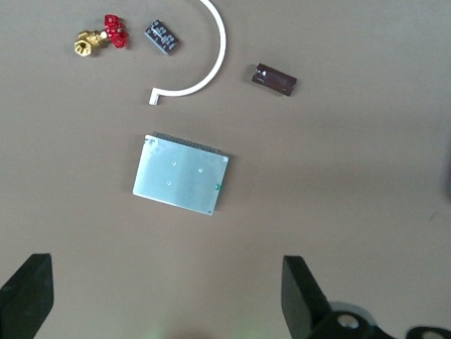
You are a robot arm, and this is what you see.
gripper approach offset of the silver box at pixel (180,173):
43.5 cm
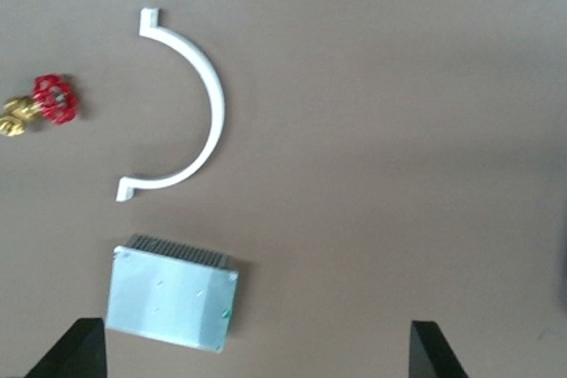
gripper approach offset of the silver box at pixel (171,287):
37.0 cm
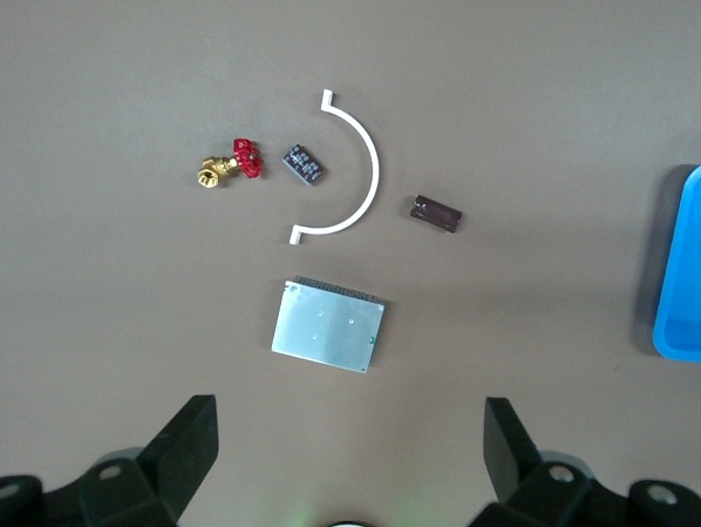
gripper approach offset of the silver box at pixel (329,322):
42.2 cm
